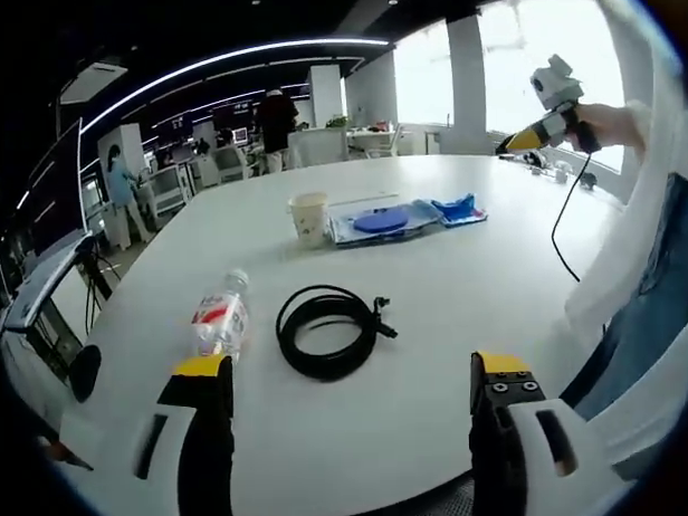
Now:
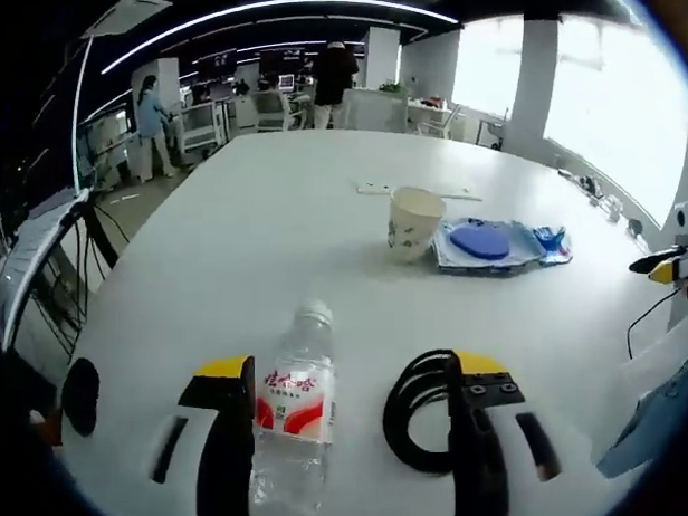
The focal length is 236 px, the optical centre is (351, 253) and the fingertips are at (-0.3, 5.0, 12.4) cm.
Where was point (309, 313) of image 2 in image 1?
[232, 273]
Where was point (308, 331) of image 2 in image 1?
[230, 283]
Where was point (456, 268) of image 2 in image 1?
[350, 243]
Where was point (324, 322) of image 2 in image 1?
[243, 281]
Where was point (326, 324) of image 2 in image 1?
[244, 282]
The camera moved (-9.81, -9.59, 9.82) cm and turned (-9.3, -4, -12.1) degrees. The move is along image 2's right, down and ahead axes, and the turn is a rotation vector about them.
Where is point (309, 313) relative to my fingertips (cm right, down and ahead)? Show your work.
Same point in image 1: (232, 273)
Lens distortion: small
Without the rotation = (232, 273) rotated by (9.3, 4, 12.1) degrees = (254, 212)
Disparity in y = 212 - 313 = -101 px
Pixels from centre = 212 - 253 = -41 px
Depth = (focal length * move down - pixels from centre * move ahead) / disparity = (236 * (-9.59) - (-41) * 9.82) / (-101) = (-2263.24 - (-402.62)) / (-101) = -1860.62 / (-101) = 18.4 cm
Right of the camera ≈ -3.4 cm
Down from the camera ≈ 4.8 cm
Offset = (right, down, depth) - fingertips = (-3.4, 4.8, 18.4) - (-0.3, 5.0, 12.4) = (-3.1, -0.2, 6.0) cm
Between the fingers? no
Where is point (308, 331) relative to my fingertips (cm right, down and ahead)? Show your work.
Same point in image 1: (230, 283)
Lens distortion: small
Without the rotation = (230, 283) rotated by (9.3, 4, 12.1) degrees = (250, 221)
Disparity in y = 221 - 331 = -110 px
Pixels from centre = 221 - 253 = -32 px
Depth = (focal length * move down - pixels from centre * move ahead) / disparity = (236 * (-9.59) - (-32) * 9.82) / (-110) = (-2263.24 - (-314.24)) / (-110) = -1949 / (-110) = 17.7 cm
Right of the camera ≈ -3.4 cm
Down from the camera ≈ 6.1 cm
Offset = (right, down, depth) - fingertips = (-3.4, 6.1, 17.7) - (-0.3, 5.0, 12.4) = (-3.1, 1.1, 5.3) cm
Between the fingers? no
